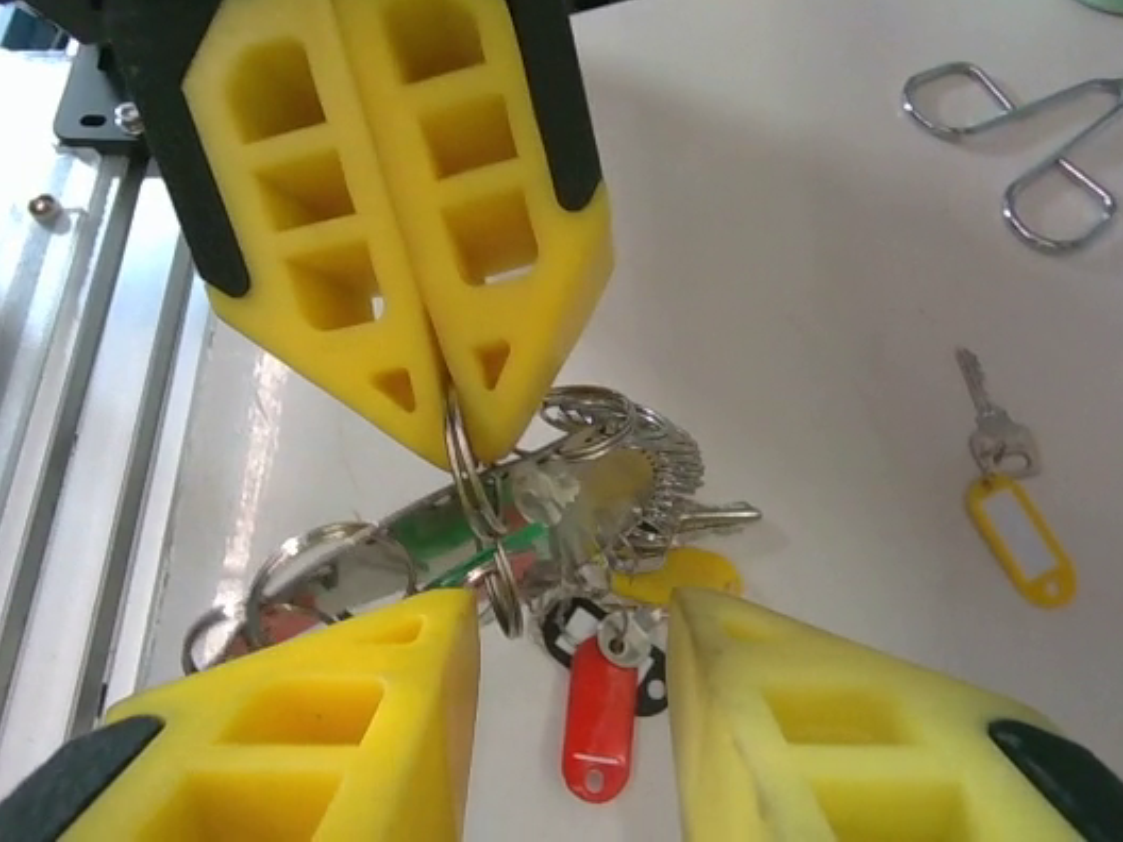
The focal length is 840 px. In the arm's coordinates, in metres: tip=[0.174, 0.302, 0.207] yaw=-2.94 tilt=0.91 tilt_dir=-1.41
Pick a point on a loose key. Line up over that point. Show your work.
Loose key: at (996, 460)
Going straight down, the gripper lands at: (533, 690)
Offset right in the picture ~ 0.168 m
Offset up in the picture ~ 0.080 m
Picture right, in the arm's axes = (cos(yaw), sin(yaw)) = (cos(-2.94), sin(-2.94)) = (-0.980, -0.200)
Picture up, in the arm's axes = (-sin(yaw), cos(yaw)) = (0.200, -0.980)
Move = offset right * picture right + offset up * picture up = 0.168 * (-0.980, -0.200) + 0.080 * (0.200, -0.980) = (-0.149, -0.112) m
New position = tip + move = (0.174, 0.302) + (-0.149, -0.112) = (0.025, 0.190) m
Distance to move = sqrt((-0.149)**2 + (-0.112)**2) = 0.186 m
Lined up already (within 0.02 m)? 0.186 >= 0.02, so no
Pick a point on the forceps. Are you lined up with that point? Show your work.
Forceps: at (1119, 88)
Going straight down, the gripper lands at: (533, 690)
Offset right in the picture ~ 0.264 m
Offset up in the picture ~ 0.258 m
Picture right, in the arm's axes = (cos(yaw), sin(yaw)) = (cos(-2.94), sin(-2.94)) = (-0.980, -0.200)
Picture up, in the arm's axes = (-sin(yaw), cos(yaw)) = (0.200, -0.980)
Move = offset right * picture right + offset up * picture up = 0.264 * (-0.980, -0.200) + 0.258 * (0.200, -0.980) = (-0.207, -0.306) m
New position = tip + move = (0.174, 0.302) + (-0.207, -0.306) = (-0.033, -0.004) m
Distance to move = sqrt((-0.207)**2 + (-0.306)**2) = 0.369 m
Lined up (within 0.02 m)? 0.369 >= 0.02, so no
